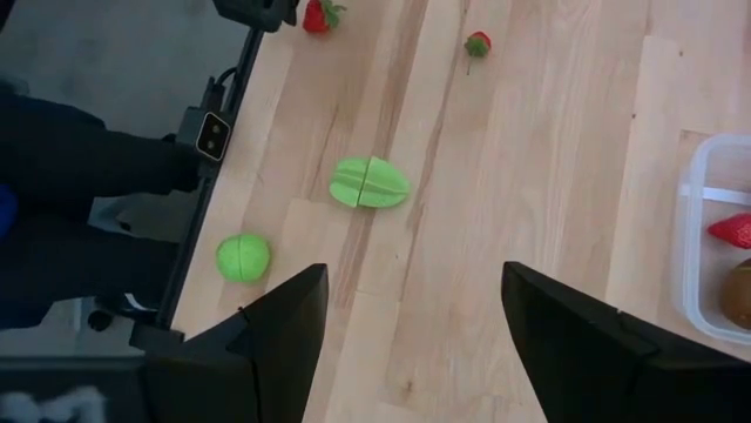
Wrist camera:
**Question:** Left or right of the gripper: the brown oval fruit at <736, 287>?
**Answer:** The brown oval fruit at <736, 287>? right.

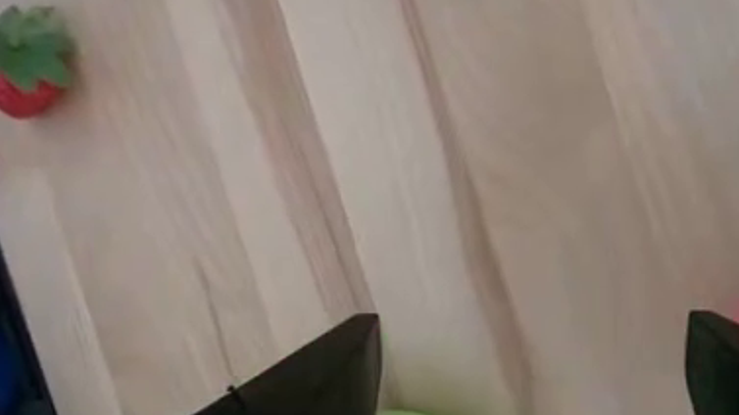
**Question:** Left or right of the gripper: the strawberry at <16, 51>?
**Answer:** The strawberry at <16, 51>? left.

